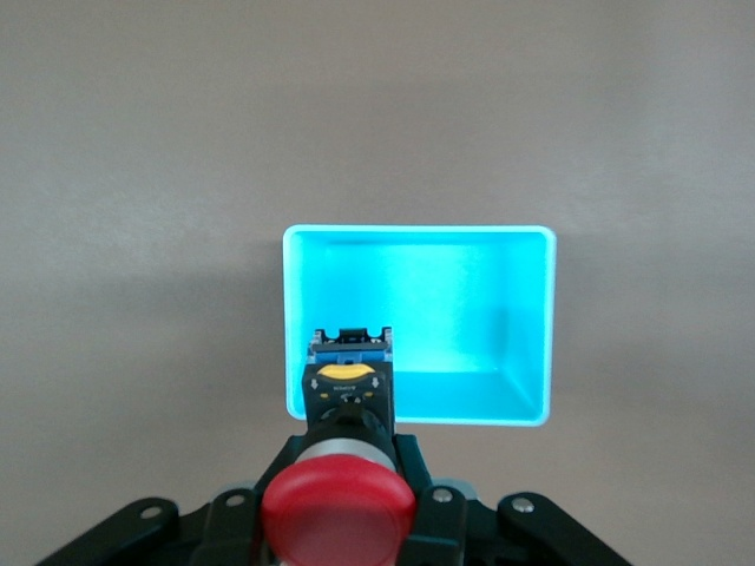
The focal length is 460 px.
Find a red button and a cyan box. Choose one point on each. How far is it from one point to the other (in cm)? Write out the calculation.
Red button: at (339, 508), depth ≈ 9.9 cm
Cyan box: at (419, 407), depth ≈ 26.3 cm
Difference in the image plane ≈ 3.7 cm
Depth difference = 26.3 - 9.9 = 16.4 cm
Distance = √(difference in the image plane² + depth difference²) = √(3.7² + 16.4²) = 16.8 cm
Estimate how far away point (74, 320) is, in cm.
32.8
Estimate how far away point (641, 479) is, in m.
0.314
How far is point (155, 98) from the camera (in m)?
0.308
